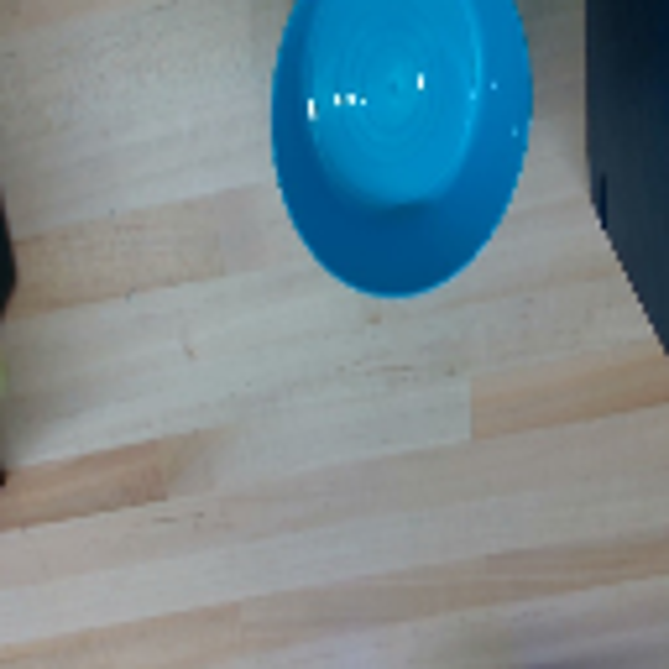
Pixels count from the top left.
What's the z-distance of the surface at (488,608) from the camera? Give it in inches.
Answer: The depth of the surface at (488,608) is 16.2 in.
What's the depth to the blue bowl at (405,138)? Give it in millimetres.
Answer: Relative to the camera, the blue bowl at (405,138) sits at a depth of 313 mm.
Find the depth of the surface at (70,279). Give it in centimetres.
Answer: The surface at (70,279) lies at roughly 33.3 cm from the camera.
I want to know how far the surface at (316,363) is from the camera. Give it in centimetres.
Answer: The estimated depth of the surface at (316,363) from the camera is 35.0 cm.
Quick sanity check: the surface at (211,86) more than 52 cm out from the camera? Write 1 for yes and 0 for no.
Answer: 0
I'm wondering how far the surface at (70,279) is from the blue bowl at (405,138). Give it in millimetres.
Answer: distance from the blue bowl at (405,138) to the surface at (70,279) is roughly 177 mm
